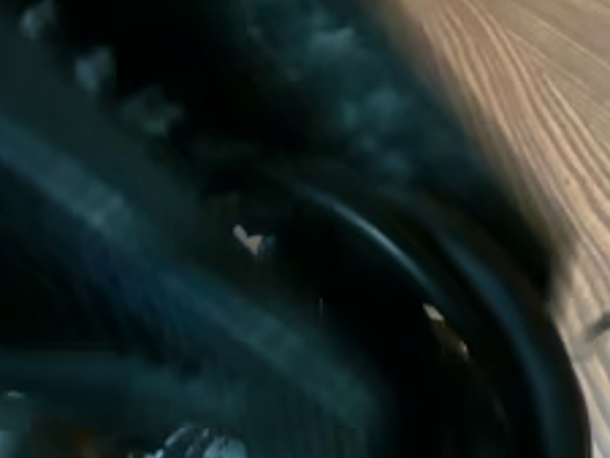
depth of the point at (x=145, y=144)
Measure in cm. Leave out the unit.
7.4
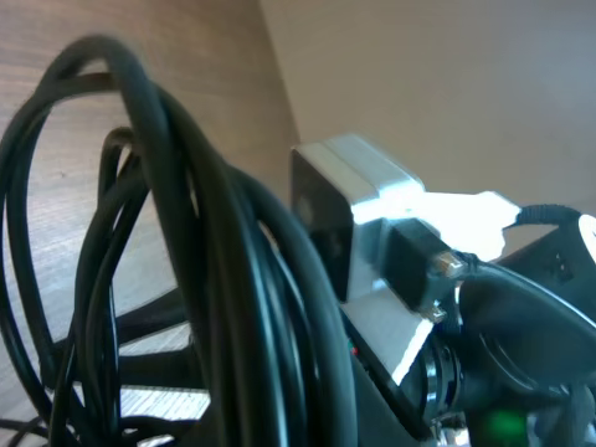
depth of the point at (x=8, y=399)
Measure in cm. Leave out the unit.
26.0
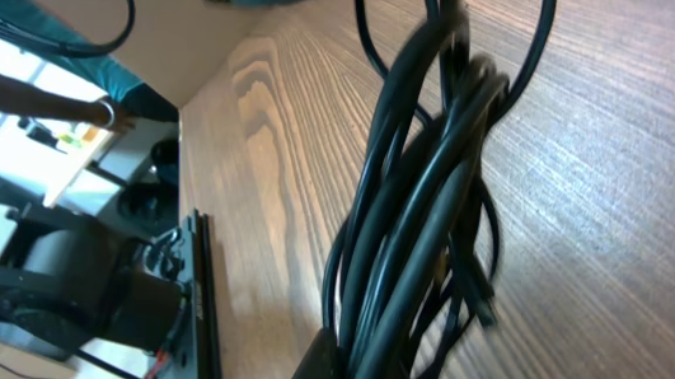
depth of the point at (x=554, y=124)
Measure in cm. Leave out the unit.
24.5
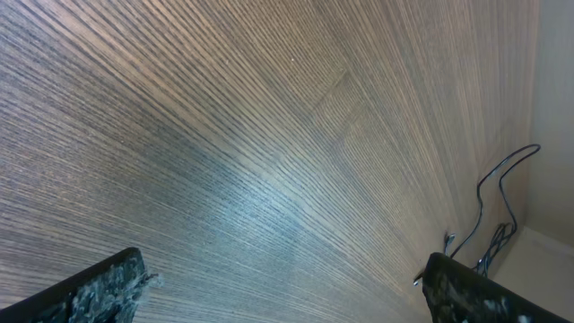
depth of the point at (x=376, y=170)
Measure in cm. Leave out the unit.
26.1
